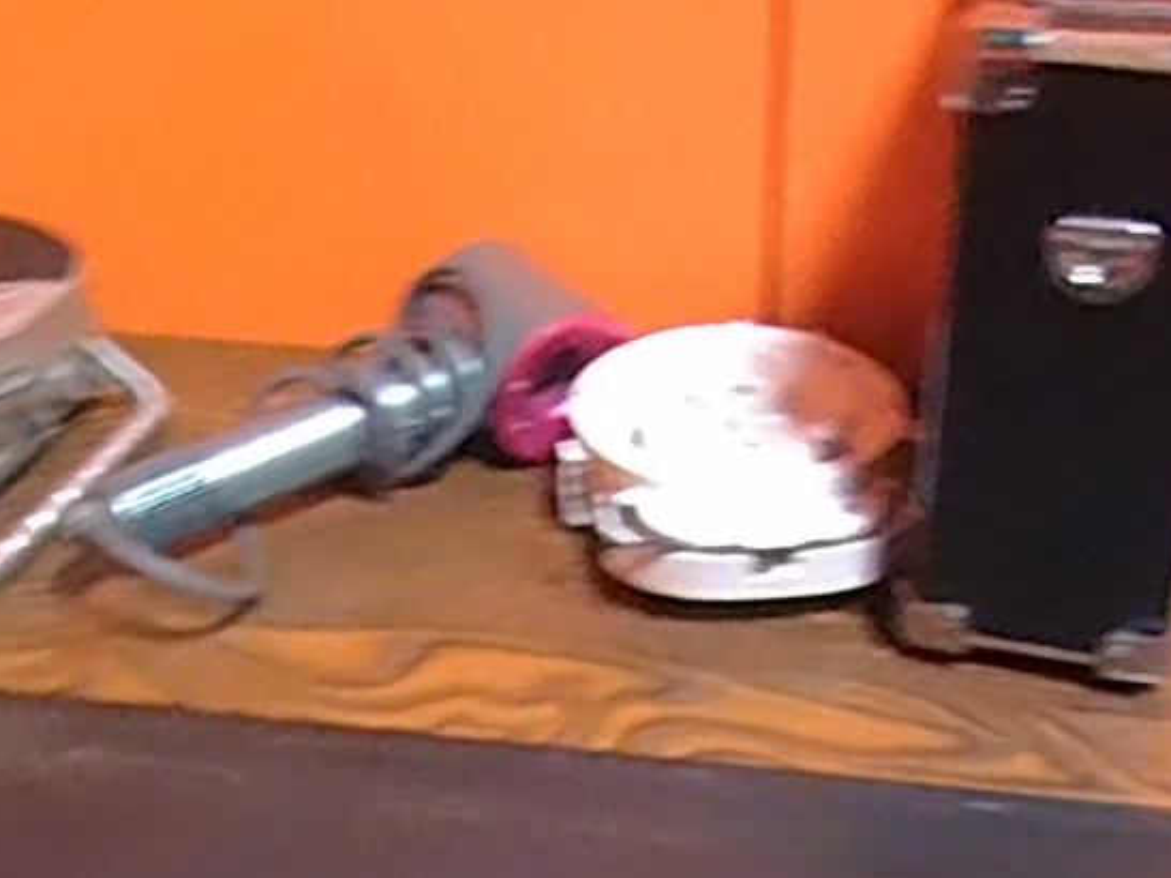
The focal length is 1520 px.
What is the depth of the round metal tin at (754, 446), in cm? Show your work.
Edges: (554, 457), (907, 457)
True size ~ 14.8 cm
Size in the image = 907 - 554 = 353 px
Depth = focal length * true size / size in the image = 1520 * 14.8 / 353 = 63.7 cm
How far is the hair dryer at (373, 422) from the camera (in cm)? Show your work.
Edges: (135, 573), (568, 292)
True size ~ 22.6 cm
Size in the image = sqrt((568 - 135)**2 + (573 - 292)**2) = 516 px
Depth = focal length * true size / size in the image = 1520 * 22.6 / 516 = 66.6 cm
